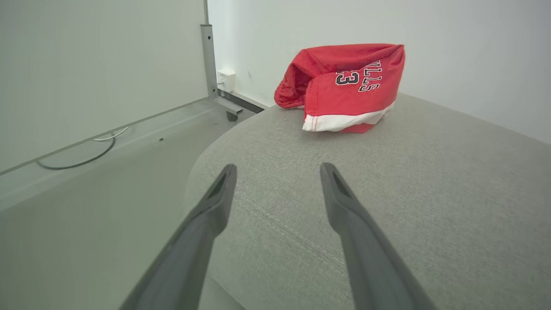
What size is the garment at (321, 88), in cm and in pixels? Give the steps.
True span ≈ 18.0 cm
Edges: (277, 88), (397, 88)
Span in pixels = 397 - 277 = 120 px
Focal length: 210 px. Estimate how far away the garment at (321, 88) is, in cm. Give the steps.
Distance from the camera = focal length × true span / span in pixels = 210 × 18.0 / 120 = 31.5 cm
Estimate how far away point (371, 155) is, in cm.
26.7
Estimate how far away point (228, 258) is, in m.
0.247
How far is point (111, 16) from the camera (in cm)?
56.7
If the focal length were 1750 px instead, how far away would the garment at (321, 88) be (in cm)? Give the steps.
Distance from the camera = focal length × true span / span in pixels = 1750 × 18.0 / 120 = 262.5 cm
